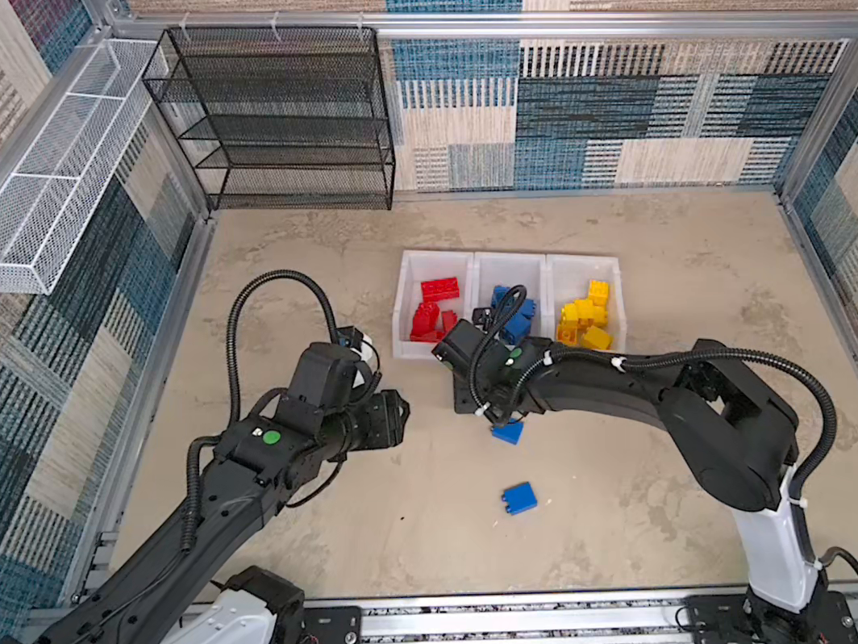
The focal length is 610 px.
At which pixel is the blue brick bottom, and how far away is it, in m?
(518, 499), 0.852 m
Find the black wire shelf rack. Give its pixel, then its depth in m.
(268, 118), 1.118 m
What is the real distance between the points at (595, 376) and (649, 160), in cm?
72.6
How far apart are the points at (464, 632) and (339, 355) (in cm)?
41.5
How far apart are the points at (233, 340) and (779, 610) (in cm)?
64.1
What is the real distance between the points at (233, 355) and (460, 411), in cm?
32.1
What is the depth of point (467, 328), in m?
0.754
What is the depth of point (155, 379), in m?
1.014
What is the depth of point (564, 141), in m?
1.177
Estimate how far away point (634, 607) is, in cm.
78.3
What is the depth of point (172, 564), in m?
0.467
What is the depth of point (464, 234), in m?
1.170
